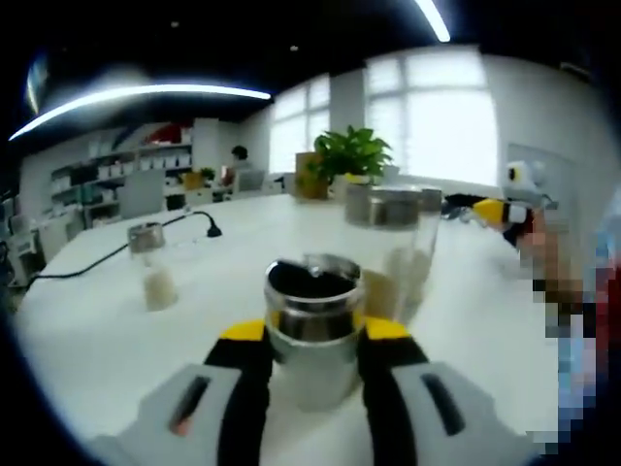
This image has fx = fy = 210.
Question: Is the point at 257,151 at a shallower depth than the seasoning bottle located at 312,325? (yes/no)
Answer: No

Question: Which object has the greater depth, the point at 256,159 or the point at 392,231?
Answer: The point at 256,159

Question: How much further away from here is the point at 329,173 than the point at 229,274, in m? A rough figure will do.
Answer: Roughly 0.62 metres

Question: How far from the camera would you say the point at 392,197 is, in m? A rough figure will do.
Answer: Roughly 0.11 metres

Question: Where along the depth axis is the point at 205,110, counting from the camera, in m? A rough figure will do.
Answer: Roughly 3.88 metres

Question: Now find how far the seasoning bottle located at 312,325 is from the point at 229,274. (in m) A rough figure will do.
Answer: Roughly 0.22 metres

